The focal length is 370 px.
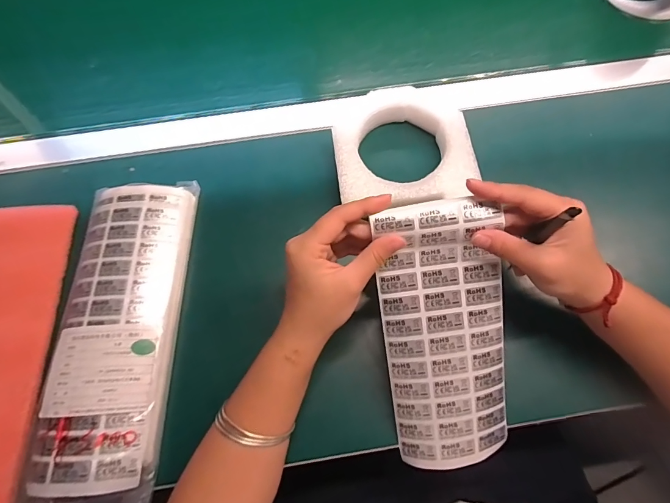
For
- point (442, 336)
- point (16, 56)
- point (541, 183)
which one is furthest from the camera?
point (16, 56)

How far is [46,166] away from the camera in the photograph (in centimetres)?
45.2

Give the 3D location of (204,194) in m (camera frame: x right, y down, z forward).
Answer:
(-0.145, -0.066, 0.437)

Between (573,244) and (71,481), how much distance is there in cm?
43.5

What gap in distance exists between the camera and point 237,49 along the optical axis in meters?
1.064

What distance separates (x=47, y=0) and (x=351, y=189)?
953 millimetres

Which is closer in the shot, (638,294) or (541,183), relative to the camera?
(638,294)

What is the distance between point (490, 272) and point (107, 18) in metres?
1.089

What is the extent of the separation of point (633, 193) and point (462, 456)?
1.132 ft

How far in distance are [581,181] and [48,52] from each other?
1.213m

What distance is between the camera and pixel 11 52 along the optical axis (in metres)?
0.920

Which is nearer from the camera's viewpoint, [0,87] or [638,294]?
[638,294]

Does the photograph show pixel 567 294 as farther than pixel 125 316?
No

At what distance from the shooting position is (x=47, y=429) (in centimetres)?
34.9

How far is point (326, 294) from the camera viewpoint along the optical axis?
28.6 centimetres

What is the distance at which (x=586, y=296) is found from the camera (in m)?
0.279

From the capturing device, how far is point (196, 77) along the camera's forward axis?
108.4 cm

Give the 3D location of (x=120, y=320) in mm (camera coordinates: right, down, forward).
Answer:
(-196, 62, 369)

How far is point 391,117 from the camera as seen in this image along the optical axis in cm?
42.0

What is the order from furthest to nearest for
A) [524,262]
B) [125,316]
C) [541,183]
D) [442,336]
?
[541,183] → [125,316] → [442,336] → [524,262]

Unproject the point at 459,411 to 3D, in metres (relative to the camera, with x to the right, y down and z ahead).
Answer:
(0.109, 0.137, 0.320)

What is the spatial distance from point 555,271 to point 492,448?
17.6 centimetres

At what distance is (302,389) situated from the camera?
0.315 meters
